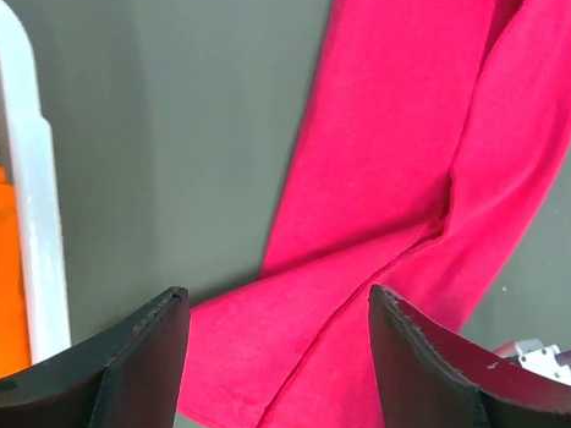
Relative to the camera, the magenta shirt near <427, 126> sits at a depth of 0.362 m.
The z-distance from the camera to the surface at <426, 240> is 0.361 m.
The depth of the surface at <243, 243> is 0.340 m.
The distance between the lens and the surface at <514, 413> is 0.060 m.
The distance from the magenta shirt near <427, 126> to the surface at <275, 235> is 0.140 m.
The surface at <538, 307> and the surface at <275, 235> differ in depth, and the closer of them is the surface at <275, 235>.
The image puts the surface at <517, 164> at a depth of 0.380 m.
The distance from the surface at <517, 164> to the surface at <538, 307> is 0.127 m.
